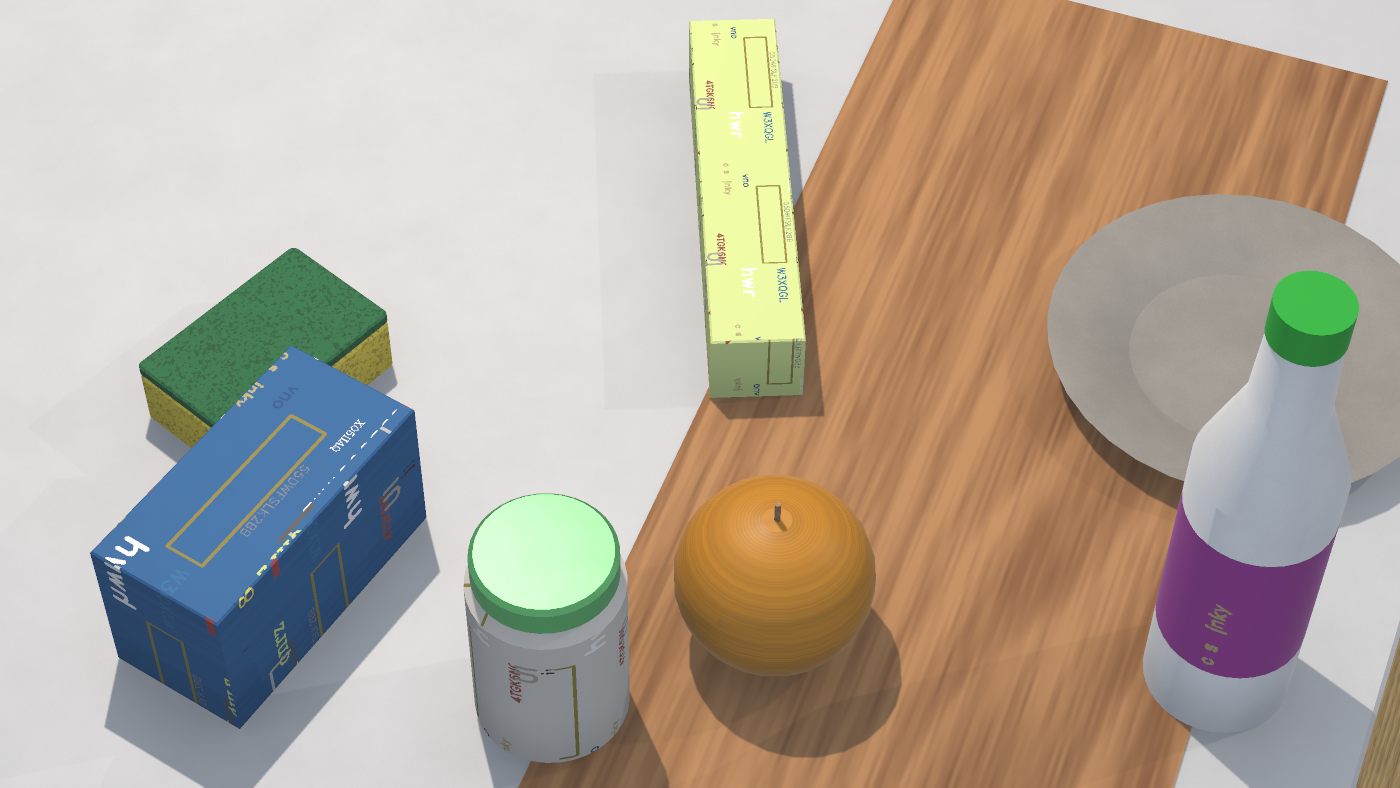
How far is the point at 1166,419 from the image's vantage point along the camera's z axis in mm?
1233

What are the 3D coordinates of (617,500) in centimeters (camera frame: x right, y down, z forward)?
(-3.6, 4.6, 121.0)

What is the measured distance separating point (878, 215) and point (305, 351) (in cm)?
28.2

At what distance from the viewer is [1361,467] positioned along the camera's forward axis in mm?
1203

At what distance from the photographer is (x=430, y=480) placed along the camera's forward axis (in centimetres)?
121.6

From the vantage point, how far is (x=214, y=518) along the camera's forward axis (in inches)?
43.66

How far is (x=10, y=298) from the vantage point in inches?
50.41

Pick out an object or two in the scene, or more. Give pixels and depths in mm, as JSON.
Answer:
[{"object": "bottle", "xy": [1256, 520], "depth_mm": 1030}]

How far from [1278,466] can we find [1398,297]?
28.1 centimetres

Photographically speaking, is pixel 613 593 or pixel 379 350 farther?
pixel 379 350

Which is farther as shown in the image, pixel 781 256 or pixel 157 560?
pixel 781 256

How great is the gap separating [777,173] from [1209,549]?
316mm

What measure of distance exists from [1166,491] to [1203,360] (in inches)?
2.94

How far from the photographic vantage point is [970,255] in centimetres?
130.1

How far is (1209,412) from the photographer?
48.72 inches

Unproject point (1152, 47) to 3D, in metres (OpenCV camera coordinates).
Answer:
(0.224, -0.172, 1.390)

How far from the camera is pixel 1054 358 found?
1.239 m
